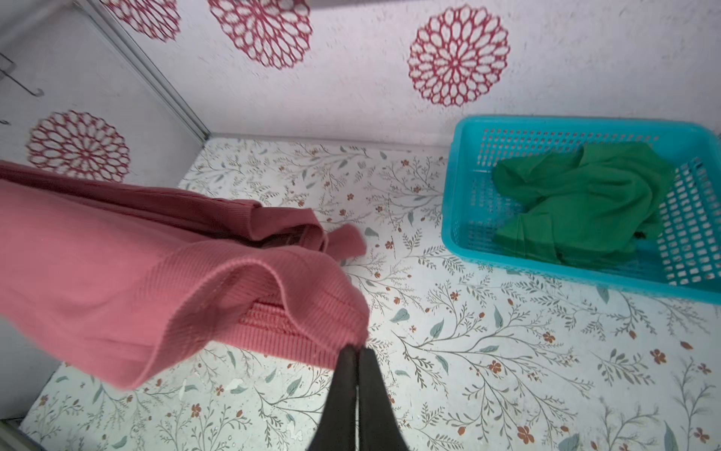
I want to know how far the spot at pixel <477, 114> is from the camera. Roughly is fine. approx. 53 centimeters
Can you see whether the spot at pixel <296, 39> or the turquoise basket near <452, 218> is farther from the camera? the spot at pixel <296, 39>
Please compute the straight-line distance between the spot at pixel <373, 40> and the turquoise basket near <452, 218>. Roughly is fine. approx. 33 centimeters
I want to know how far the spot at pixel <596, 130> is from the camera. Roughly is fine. approx. 41 centimeters
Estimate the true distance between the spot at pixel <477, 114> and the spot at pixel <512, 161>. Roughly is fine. approx. 12 centimeters
